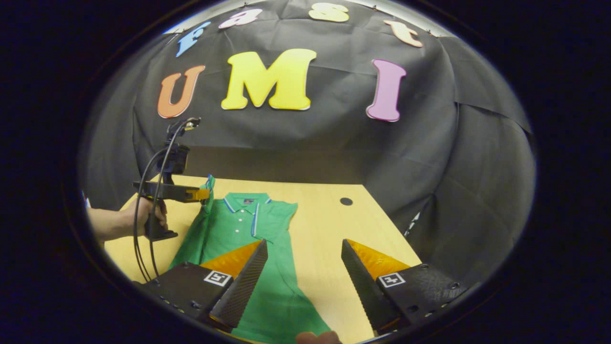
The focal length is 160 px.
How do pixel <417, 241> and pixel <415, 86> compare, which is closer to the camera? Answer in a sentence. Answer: I'd say pixel <415, 86>.
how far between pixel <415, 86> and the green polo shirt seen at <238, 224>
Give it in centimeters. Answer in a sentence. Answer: That's roughly 90.2cm.
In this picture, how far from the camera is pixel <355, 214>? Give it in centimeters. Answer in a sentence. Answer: I'd estimate 51.5cm.
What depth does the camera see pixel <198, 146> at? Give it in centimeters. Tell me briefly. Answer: Close to 52.5cm.
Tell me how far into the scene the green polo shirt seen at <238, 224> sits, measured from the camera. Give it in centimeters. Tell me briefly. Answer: Maybe 39.5cm.
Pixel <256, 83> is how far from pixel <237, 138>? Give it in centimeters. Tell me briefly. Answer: About 25.6cm.
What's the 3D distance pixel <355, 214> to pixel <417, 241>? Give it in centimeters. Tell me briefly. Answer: About 57.1cm apart.
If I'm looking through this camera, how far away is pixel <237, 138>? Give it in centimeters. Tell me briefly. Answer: Roughly 53.4cm.
